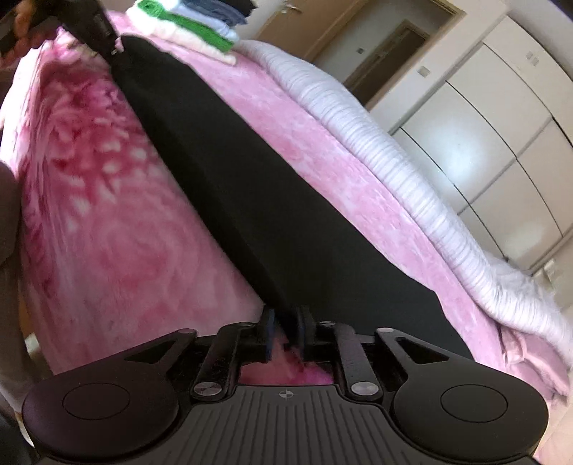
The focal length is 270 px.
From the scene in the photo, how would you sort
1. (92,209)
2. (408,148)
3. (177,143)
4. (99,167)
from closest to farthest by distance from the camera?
(92,209)
(99,167)
(177,143)
(408,148)

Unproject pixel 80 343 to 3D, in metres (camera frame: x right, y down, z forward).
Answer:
(-0.092, 0.043, 0.088)

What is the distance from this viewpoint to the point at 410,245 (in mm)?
545

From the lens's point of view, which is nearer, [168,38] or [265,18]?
[168,38]

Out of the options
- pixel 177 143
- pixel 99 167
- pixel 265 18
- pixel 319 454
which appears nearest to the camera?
pixel 319 454

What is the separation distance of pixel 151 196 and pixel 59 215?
7.1 cm

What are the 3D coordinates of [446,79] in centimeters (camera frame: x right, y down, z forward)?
(135.3, -141.8, 162.3)

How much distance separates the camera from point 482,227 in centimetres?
180.8

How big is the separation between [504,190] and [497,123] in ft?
1.856

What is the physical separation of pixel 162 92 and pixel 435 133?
7.285ft

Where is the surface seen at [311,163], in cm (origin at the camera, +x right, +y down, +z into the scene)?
(4.2, -14.1, 43.2)

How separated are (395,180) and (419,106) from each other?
1.651 m

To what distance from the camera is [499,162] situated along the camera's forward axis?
1590 mm

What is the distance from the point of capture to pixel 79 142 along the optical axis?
0.150 metres

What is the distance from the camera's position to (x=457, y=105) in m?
1.645

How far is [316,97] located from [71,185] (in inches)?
34.10

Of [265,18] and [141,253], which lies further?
[265,18]

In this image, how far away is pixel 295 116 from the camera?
63.4cm

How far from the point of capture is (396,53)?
2577mm

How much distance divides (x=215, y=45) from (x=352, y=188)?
0.573m

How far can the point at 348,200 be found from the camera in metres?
0.432

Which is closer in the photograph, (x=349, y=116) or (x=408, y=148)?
(x=349, y=116)

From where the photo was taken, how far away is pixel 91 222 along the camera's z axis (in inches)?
4.94
